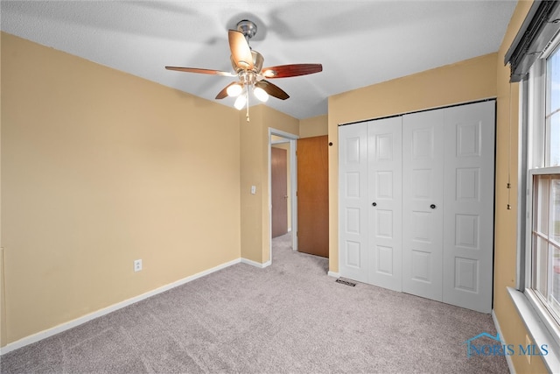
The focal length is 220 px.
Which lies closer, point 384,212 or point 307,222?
point 384,212

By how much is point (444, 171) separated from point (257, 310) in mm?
2300

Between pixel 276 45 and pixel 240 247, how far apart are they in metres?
2.78

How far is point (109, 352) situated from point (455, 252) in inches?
122

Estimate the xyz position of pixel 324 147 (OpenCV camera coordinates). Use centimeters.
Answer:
(74, -66, 365)

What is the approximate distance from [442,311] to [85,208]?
346cm

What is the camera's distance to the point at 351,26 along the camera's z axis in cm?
161

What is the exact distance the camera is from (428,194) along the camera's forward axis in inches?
89.7

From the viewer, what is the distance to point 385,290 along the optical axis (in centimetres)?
250

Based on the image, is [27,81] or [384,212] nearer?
[27,81]

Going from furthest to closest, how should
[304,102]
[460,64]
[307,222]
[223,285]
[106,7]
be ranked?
[307,222] > [304,102] > [223,285] > [460,64] > [106,7]

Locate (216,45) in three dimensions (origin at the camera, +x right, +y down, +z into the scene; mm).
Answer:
(-525, -1174, 1815)

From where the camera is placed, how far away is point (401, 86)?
2.40 m

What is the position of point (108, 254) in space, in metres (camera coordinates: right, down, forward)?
(-1.68, 0.66, 2.14)

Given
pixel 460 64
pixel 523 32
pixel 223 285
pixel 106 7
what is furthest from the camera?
pixel 223 285

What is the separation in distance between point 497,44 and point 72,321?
14.2 feet

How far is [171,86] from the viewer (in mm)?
2582

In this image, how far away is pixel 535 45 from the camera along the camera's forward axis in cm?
108

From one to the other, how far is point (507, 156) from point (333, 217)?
1732mm

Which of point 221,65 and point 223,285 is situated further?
point 223,285

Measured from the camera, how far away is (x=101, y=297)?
2094 mm

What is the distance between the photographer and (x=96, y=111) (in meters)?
2.06

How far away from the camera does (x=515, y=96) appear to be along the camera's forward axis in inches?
56.7
